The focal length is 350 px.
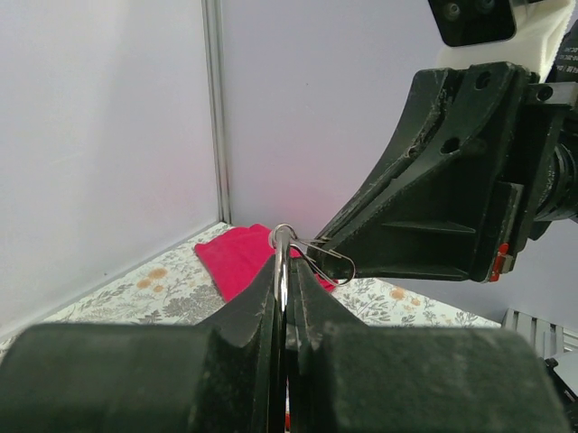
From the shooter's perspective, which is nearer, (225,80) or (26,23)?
(26,23)

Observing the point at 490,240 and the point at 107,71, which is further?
the point at 107,71

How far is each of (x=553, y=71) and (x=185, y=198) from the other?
809mm

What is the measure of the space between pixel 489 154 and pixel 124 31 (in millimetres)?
718

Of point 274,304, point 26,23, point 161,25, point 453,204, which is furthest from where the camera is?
point 161,25

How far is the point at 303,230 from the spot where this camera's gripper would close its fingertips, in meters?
0.75

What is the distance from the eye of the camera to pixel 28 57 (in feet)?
1.78

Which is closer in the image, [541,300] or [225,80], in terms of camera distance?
[541,300]

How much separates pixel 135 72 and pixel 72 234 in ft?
1.12

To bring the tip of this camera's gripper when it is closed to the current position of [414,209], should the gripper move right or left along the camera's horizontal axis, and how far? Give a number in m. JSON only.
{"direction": "right", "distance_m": 0.060}

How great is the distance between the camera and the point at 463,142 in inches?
5.89

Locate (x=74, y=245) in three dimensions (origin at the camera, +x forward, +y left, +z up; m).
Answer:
(0.683, 0.426, -0.048)

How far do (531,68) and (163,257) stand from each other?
0.79 meters

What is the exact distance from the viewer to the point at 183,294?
70.6 cm

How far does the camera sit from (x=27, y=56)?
542mm

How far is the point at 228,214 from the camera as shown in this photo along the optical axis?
101.3 cm

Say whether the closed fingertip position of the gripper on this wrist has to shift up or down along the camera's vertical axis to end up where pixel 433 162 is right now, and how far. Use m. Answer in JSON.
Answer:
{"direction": "up", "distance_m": 0.044}

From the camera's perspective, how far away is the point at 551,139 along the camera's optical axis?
15.5cm

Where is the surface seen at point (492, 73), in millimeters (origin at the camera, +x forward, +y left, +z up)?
(151, -88, 65)

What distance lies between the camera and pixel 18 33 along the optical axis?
1.726 ft

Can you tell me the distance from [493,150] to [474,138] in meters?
0.01

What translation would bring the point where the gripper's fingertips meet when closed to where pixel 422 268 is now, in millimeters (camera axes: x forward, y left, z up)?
(19, -67, -4)

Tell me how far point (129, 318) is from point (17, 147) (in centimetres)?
34.2

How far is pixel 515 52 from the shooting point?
6.58 inches

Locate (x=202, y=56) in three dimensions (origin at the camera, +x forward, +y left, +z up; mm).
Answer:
(817, 207, 387)

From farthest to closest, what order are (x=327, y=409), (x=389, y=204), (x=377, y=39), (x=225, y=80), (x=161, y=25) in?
(x=225, y=80)
(x=161, y=25)
(x=377, y=39)
(x=389, y=204)
(x=327, y=409)

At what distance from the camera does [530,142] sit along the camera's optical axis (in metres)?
0.16
